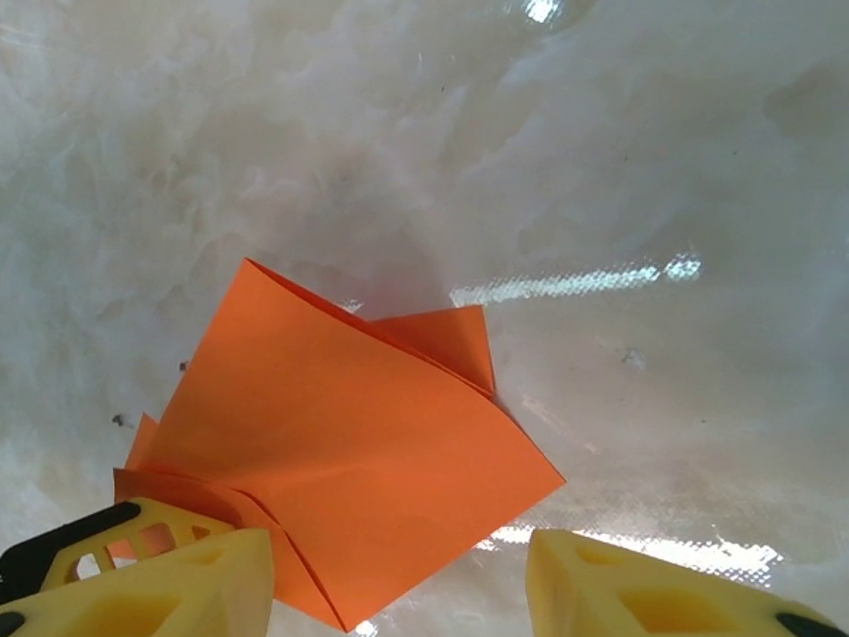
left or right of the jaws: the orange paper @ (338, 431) left
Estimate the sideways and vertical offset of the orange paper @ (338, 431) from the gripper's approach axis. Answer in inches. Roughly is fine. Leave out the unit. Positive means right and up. [-1, -1]
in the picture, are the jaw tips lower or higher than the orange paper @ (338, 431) lower
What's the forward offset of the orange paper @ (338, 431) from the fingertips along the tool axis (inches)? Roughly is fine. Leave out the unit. 3
